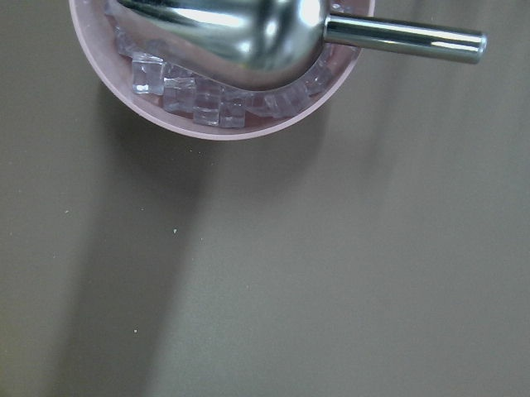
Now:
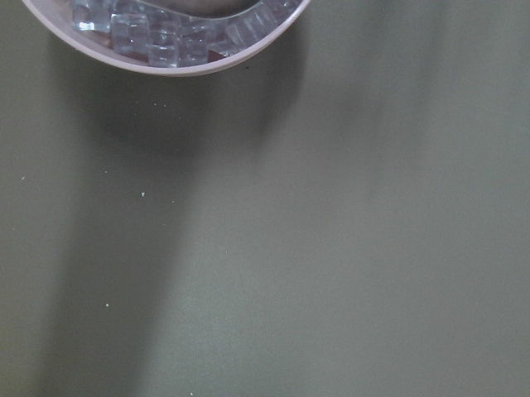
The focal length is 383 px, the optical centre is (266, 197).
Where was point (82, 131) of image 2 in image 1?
[123, 171]
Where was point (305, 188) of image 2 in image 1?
[321, 231]
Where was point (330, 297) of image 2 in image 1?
[340, 332]
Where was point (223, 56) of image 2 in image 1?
[258, 118]
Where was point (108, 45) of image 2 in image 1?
[157, 104]
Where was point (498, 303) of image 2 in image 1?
[492, 344]
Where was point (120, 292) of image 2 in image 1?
[148, 319]
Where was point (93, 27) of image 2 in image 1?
[148, 89]
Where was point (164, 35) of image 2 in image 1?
[208, 97]
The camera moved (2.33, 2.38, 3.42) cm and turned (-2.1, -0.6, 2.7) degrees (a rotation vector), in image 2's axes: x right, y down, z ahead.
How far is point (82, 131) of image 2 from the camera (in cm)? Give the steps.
Match in image 1: (123, 171)
Lens distortion: small
Corrected for the turn = (123, 171) rotated by (2.1, 0.6, -2.7) degrees = (126, 164)
Shift in x = 126 - 82 = 44 px
Pixels from centre = 126 - 266 = -140 px
Depth = (focal length * move right - pixels from centre * move ahead) / shift = (383 * 2.33 - (-140) * 3.42) / 44 = (892.39 - (-478.8)) / 44 = 1371.19 / 44 = 31.2 cm
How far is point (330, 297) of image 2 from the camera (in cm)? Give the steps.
Match in image 1: (340, 332)
Lens distortion: small
Corrected for the turn = (340, 332) rotated by (2.1, 0.6, -2.7) degrees = (349, 313)
Shift in x = 349 - 330 = 19 px
Pixels from centre = 349 - 266 = 83 px
Depth = (focal length * move right - pixels from centre * move ahead) / shift = (383 * 2.33 - 83 * 3.42) / 19 = (892.39 - 283.86) / 19 = 608.53 / 19 = 32.0 cm
